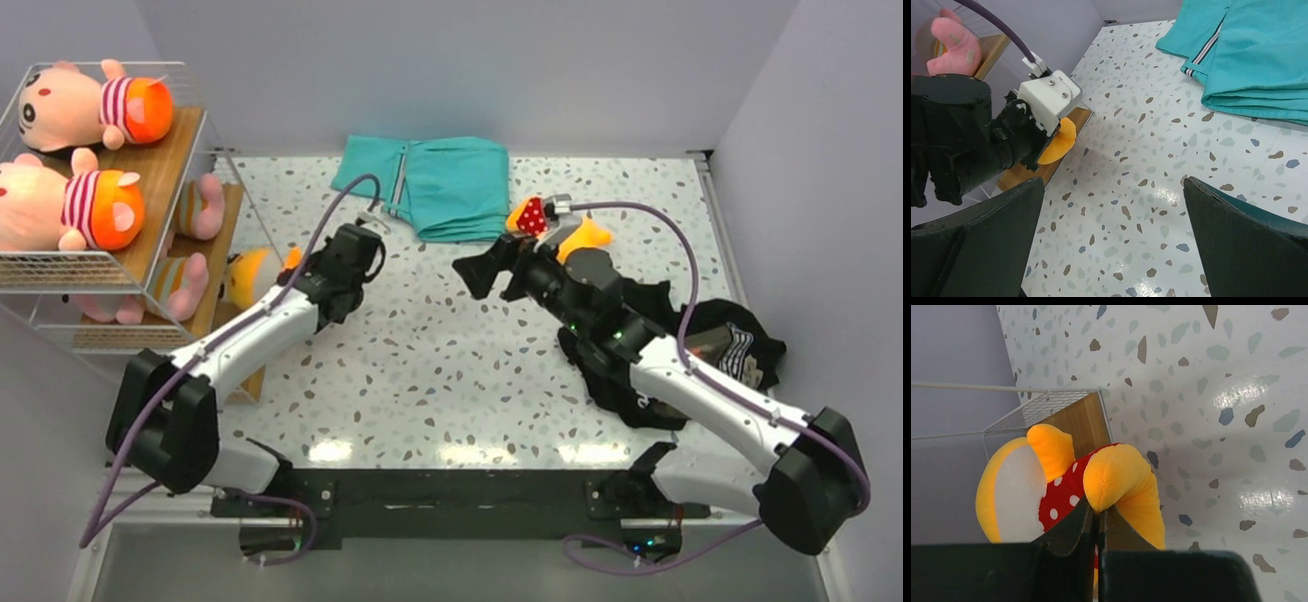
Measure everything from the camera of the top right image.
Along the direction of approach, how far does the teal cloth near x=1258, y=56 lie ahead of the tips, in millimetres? Approximately 270 mm.
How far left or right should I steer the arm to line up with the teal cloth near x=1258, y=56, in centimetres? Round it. It's 22 cm right.
